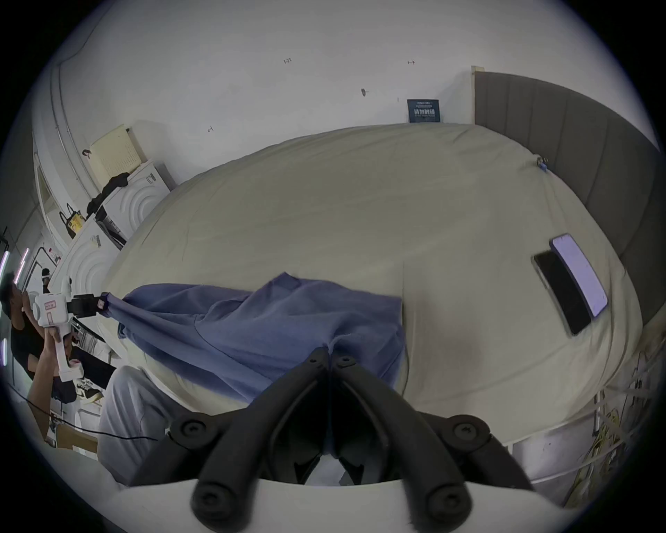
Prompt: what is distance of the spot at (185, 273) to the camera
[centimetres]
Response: Roughly 36.6 cm.

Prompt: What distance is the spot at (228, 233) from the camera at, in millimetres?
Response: Roughly 411 mm.

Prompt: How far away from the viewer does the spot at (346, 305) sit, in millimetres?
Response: Roughly 226 mm.

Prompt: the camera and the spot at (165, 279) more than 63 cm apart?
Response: No.

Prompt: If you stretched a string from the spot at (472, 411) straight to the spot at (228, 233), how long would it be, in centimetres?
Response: Roughly 52.4 cm.

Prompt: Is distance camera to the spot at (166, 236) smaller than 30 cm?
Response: No.

